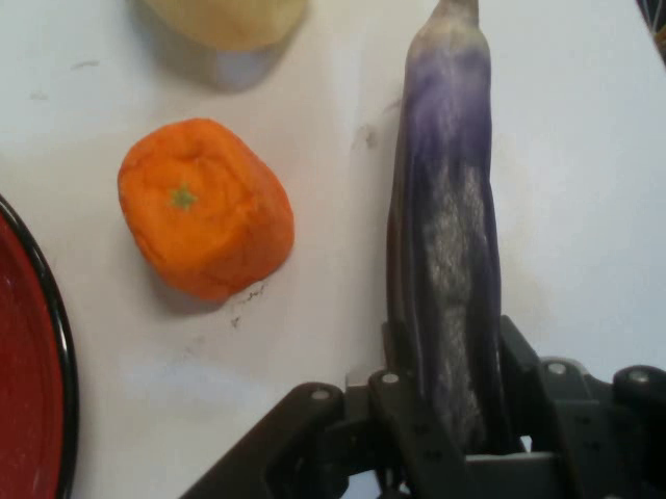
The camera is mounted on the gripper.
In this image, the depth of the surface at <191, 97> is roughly 10.9 in.
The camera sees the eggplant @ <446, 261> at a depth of 6.7 in.
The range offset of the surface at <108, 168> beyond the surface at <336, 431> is 5.7 in.
